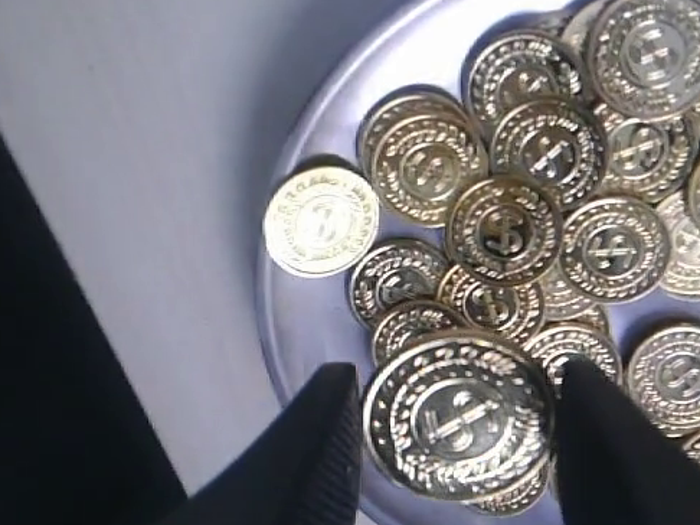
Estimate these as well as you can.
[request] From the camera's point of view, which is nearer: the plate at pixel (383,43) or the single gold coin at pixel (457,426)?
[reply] The single gold coin.
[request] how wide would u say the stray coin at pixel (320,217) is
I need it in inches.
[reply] Roughly 1.3 inches.
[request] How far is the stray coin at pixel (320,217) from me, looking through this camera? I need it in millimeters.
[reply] Roughly 203 millimeters.
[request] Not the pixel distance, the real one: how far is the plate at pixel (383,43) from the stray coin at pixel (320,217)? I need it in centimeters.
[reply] Roughly 5.2 centimeters.
